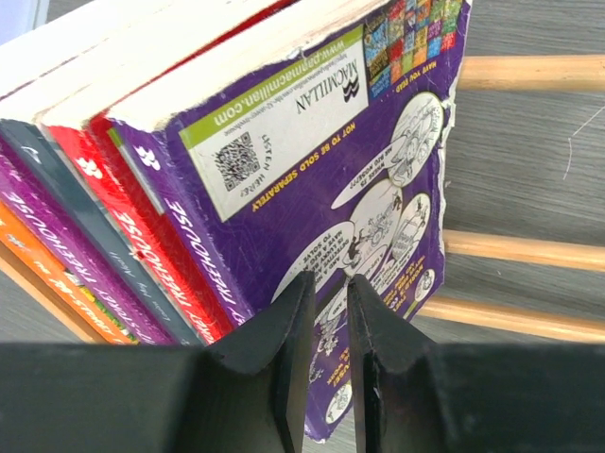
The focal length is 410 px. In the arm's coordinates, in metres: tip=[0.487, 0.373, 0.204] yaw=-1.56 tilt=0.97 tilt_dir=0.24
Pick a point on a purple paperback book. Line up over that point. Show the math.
Purple paperback book: pixel (293, 170)
Spot straight below the gripper: (332, 280)
Error right in the image ≈ 0.001 m
Error up in the image ≈ 0.034 m
Image right, in the arm's axes = (cos(yaw), sin(yaw)) = (cos(-1.56), sin(-1.56)) = (0.011, -1.000)
Image up, in the arm's axes = (-sin(yaw), cos(yaw)) = (1.000, 0.011)
Move = error right × image right + error up × image up = 0.001 × (0.011, -1.000) + 0.034 × (1.000, 0.011) = (0.034, -0.001) m
Target = tip + move = (0.487, 0.373) + (0.034, -0.001) = (0.521, 0.372) m
Length of the move = √(0.034² + (-0.001)²) = 0.034 m
Lined up before moving (within 0.02 m)? 0.034 ≥ 0.02, so no
